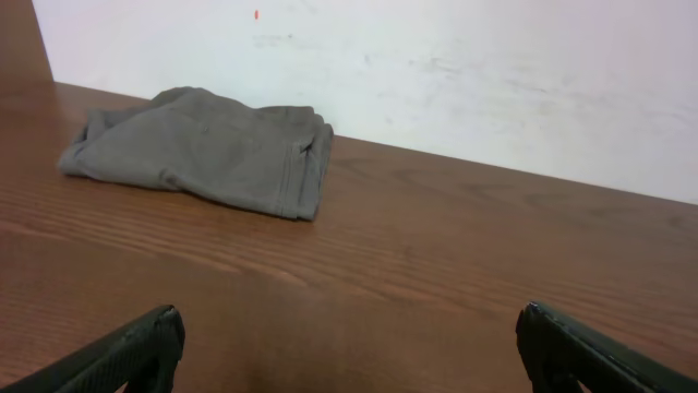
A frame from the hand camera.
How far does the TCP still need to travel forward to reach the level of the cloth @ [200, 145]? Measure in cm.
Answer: 33.9
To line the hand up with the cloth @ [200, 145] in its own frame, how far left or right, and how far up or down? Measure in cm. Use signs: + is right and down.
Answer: [-18.4, 6.0]
